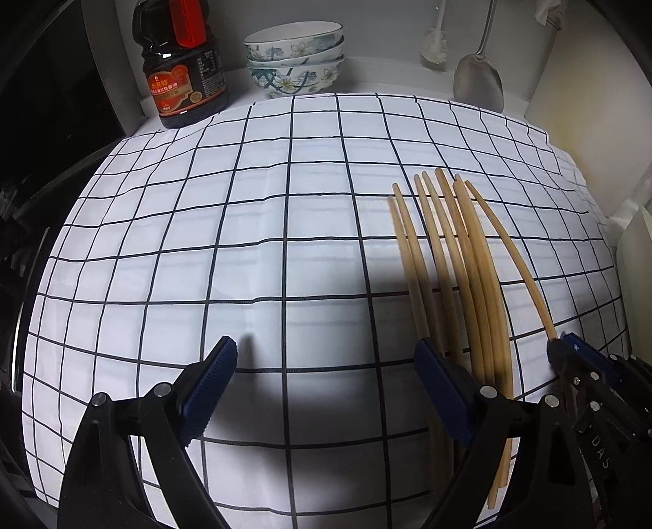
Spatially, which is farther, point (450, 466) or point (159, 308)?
point (159, 308)

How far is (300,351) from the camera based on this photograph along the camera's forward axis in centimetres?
12.3

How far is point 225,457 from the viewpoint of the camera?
9.3 cm

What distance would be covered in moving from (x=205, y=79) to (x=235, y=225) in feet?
0.71

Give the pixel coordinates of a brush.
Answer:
(436, 41)

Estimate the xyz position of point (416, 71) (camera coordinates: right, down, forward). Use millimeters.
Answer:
(146, -321, 284)

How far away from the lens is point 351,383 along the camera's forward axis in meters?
0.12

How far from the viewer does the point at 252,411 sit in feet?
0.35

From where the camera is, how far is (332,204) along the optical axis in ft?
0.56

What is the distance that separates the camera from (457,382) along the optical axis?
2.93 inches

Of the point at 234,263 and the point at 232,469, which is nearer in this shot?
the point at 232,469

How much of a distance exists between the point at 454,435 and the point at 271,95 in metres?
0.35

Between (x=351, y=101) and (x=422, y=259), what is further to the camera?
(x=351, y=101)

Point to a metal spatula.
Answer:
(479, 77)

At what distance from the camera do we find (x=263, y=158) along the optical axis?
0.643 ft

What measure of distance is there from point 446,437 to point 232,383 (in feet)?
0.38

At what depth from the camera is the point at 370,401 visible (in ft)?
0.36

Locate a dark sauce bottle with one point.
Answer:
(183, 68)

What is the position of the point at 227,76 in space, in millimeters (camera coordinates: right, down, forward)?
(-145, -289, 264)

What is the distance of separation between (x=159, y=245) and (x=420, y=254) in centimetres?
18.3
